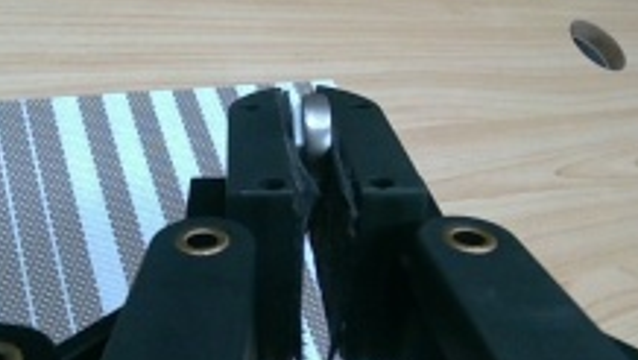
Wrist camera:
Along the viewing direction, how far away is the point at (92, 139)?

267 mm

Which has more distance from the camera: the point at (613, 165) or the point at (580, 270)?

the point at (613, 165)

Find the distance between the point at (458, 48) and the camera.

414 mm

